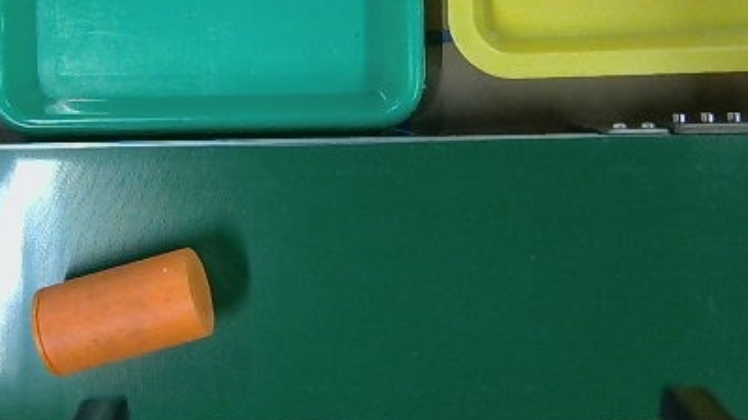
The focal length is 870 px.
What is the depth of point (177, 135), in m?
0.511
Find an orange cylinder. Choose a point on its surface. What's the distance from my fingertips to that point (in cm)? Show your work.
Where the fingertips would meet: at (388, 411), depth ~ 16.0 cm
Orange cylinder: at (126, 312), depth ~ 43.8 cm
Ahead = object depth - fingertip depth = 43.8 - 16.0 = 27.8 cm
Right of the fingertips ~ -11.1 cm
Down from the fingertips ~ 5.0 cm
Straight-line distance = sqrt(ahead**2 + right**2 + down**2) = sqrt(27.8**2 + (-11.1)**2 + 5.0**2) = 30.3 cm
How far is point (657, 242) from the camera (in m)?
0.452
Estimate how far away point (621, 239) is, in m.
0.452
